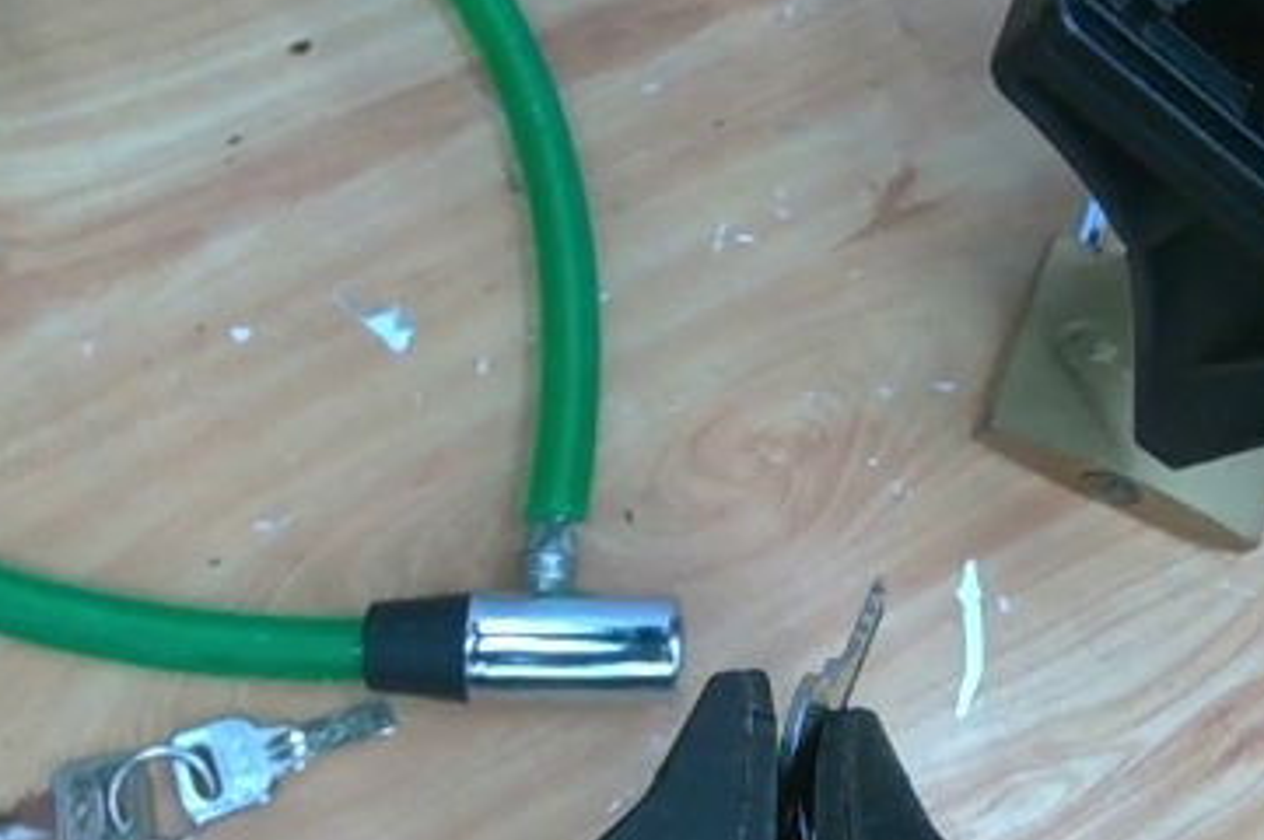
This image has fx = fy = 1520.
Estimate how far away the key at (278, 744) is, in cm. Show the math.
Physical size: about 3.9 cm
Edges: (177, 786), (385, 701)
Size in pixels = sqrt((385 - 177)^2 + (786 - 701)^2) = 225 px
Depth = focal length * physical size / size in pixels = 1520 * 3.9 / 225 = 26.3 cm
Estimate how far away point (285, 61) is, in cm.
31.6
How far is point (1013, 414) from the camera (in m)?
0.327
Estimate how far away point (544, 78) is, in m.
0.319
